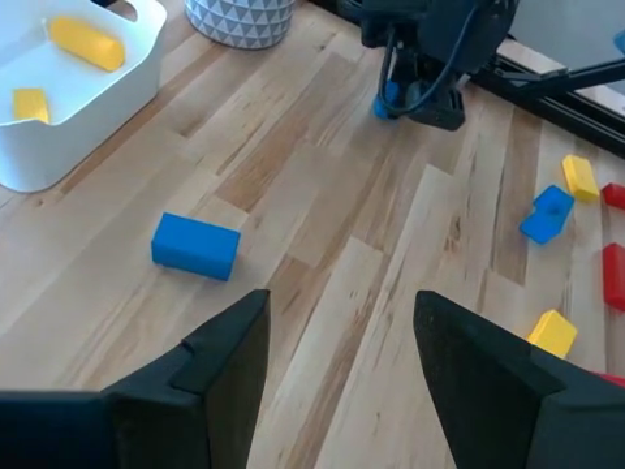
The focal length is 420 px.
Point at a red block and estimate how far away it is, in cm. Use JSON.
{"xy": [623, 197], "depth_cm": 52.1}
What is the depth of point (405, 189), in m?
0.449
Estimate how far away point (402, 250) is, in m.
0.402
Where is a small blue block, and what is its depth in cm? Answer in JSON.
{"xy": [194, 245], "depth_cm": 31.5}
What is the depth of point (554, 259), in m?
0.448
